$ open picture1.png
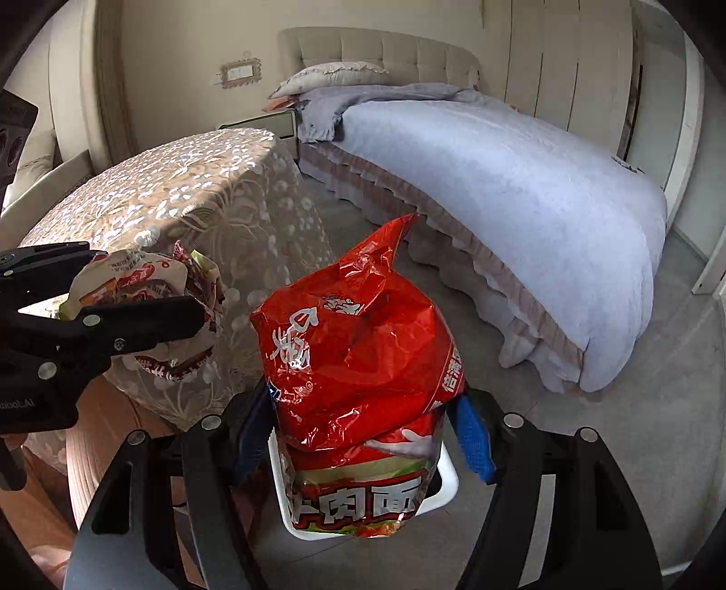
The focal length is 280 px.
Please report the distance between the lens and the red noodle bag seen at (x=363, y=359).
81 mm
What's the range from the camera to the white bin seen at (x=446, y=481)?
266 mm
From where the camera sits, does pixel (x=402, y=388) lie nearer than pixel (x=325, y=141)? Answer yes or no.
yes
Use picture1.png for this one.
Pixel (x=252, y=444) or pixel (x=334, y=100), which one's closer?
pixel (x=252, y=444)
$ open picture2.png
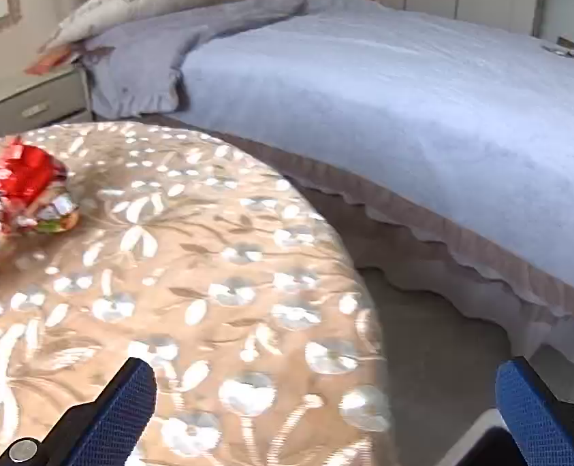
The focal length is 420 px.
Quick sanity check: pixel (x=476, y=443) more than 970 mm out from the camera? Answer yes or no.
no
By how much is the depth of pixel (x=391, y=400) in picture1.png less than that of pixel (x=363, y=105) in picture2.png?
730 mm
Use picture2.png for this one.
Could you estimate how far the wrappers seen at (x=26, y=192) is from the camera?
276 mm
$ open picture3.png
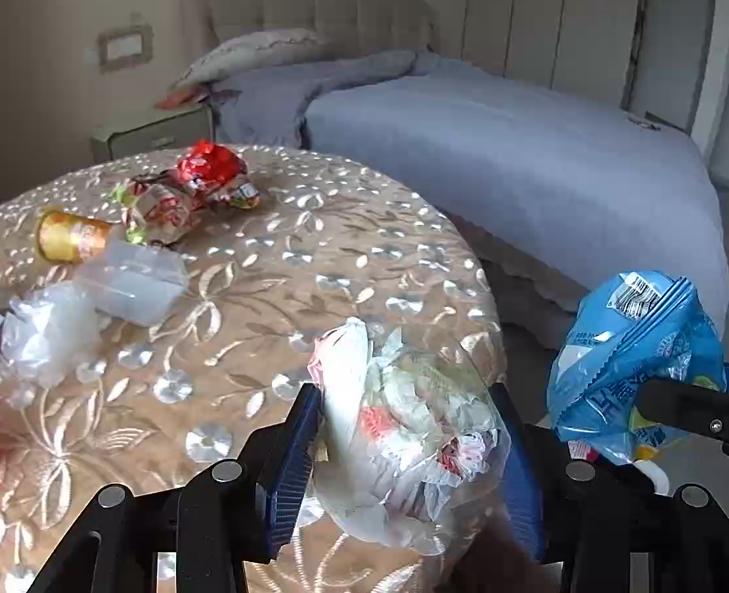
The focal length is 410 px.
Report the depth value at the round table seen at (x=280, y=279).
299 mm
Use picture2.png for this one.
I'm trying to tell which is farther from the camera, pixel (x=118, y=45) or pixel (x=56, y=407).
pixel (x=118, y=45)
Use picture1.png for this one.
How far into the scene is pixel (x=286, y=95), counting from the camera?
1316 mm
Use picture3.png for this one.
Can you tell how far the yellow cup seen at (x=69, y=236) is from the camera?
285 mm
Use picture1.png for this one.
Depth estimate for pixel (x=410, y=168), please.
795 mm
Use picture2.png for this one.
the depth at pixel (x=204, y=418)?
172 mm
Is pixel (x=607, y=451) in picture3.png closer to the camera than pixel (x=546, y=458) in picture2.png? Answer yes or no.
no
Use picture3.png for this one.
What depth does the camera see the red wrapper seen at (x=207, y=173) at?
363 mm
